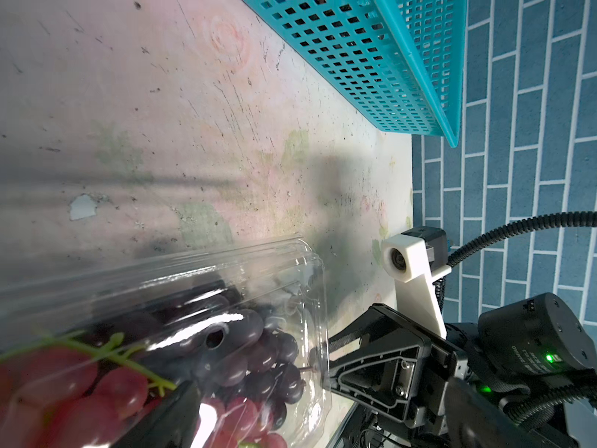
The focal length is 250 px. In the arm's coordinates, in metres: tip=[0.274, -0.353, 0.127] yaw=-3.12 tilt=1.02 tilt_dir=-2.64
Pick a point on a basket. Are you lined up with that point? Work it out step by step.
Basket: pixel (358, 58)
Where the gripper would land if lowered straight down: (176, 318)
Gap right in the image ≈ 0.124 m
Gap up in the image ≈ 0.186 m
Image right, in the arm's axes = (cos(yaw), sin(yaw)) = (cos(-3.12), sin(-3.12)) = (-1.000, -0.022)
Image up, in the arm's axes = (-sin(yaw), cos(yaw)) = (0.022, -1.000)
Move = gap right × image right + gap up × image up = 0.124 × (-1.000, -0.022) + 0.186 × (0.022, -1.000) = (-0.120, -0.189) m
New position = tip + move = (0.274, -0.353) + (-0.120, -0.189) = (0.154, -0.542) m
Length of the move = √((-0.120)² + (-0.189)²) = 0.224 m
Lined up (within 0.02 m)? 0.224 ≥ 0.02, so no
